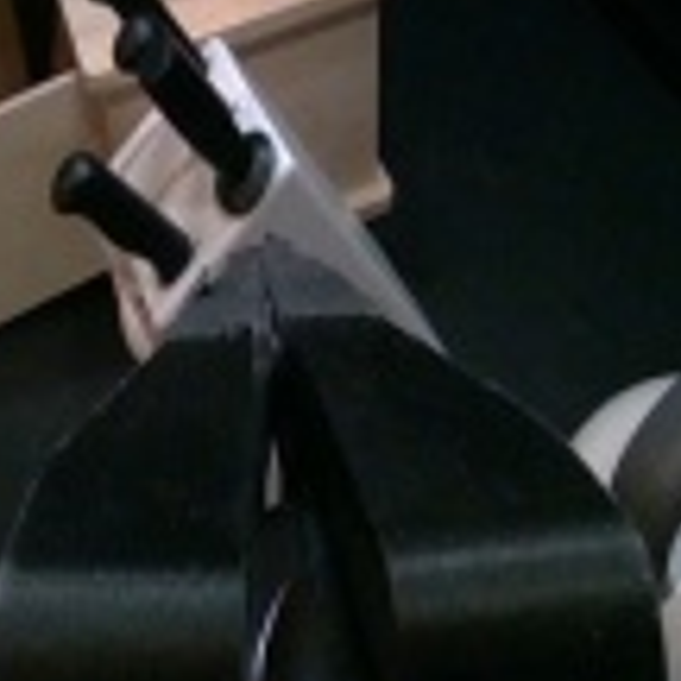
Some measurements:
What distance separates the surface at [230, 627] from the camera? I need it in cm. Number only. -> 7.4
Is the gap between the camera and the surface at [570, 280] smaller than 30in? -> yes
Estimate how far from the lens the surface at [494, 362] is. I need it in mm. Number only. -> 495
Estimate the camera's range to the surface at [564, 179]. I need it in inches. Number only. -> 22.6
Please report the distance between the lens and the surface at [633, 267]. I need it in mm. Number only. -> 533
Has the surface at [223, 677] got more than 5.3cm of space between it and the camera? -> yes
